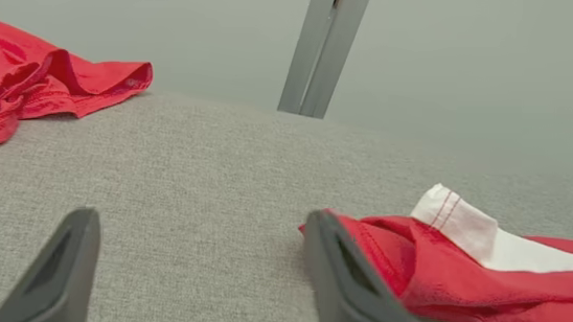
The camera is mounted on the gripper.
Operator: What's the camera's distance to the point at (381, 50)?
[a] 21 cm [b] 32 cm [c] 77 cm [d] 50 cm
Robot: c
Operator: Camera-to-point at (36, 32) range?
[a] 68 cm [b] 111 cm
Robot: a
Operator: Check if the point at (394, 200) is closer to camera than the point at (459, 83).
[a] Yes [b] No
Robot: a
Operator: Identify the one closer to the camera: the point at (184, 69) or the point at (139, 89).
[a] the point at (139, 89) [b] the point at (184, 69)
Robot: a
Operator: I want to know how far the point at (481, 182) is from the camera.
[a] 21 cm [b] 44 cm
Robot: b
